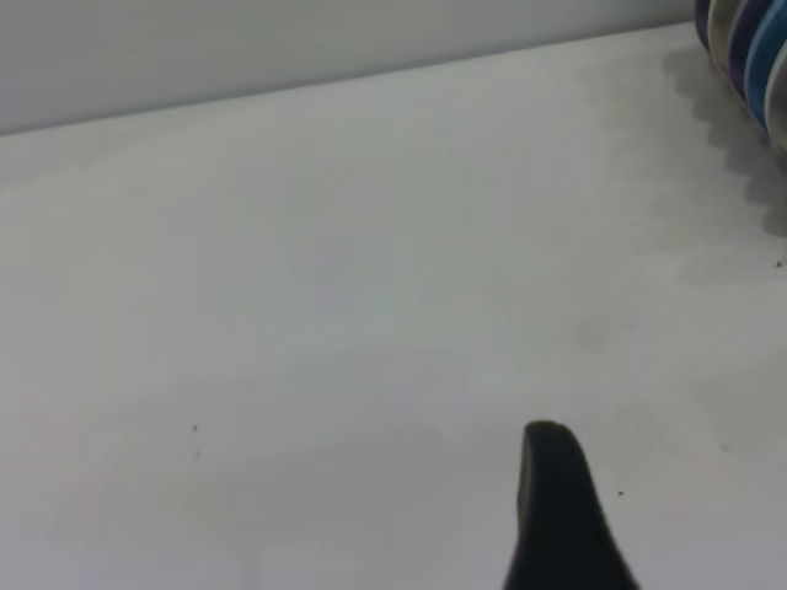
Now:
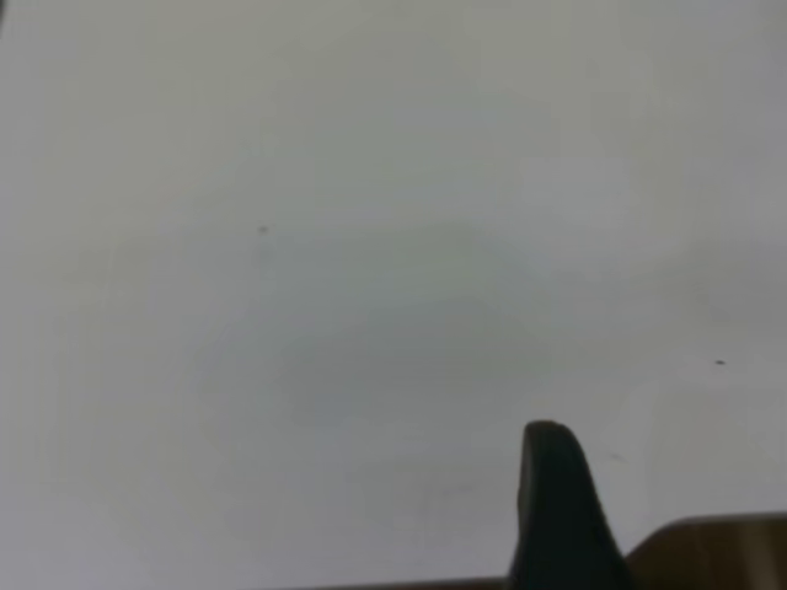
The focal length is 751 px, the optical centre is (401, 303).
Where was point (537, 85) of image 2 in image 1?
[426, 264]
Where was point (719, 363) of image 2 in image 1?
[620, 494]
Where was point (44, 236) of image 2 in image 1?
out of view
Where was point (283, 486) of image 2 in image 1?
out of view
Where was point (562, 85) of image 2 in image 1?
[447, 262]
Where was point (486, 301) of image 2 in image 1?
[409, 470]
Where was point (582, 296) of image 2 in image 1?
[494, 452]
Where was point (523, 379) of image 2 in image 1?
[453, 541]
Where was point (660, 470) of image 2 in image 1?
out of view
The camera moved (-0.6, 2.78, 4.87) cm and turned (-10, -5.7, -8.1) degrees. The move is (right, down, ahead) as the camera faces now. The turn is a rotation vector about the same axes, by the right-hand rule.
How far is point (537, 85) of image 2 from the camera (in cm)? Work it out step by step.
Same point in image 1: (426, 264)
Lens distortion: small
With the camera's turn undone = (426, 264) rotated by (10, 5.7, 8.1) degrees = (518, 139)
Shift in y = 139 − 85 = 54 px
Pixels from centre = 139 − 303 = -164 px
Depth = (focal length × move down − pixels from centre × move ahead) / shift = (751 × 2.78 − (-164) × 4.87) / 54 = (2087.78 − (-798.68)) / 54 = 2886.46 / 54 = 53.5 cm
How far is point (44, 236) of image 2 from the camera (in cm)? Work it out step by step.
Same point in image 1: out of view, so can't triangulate
Estimated depth ≈ 49.8 cm
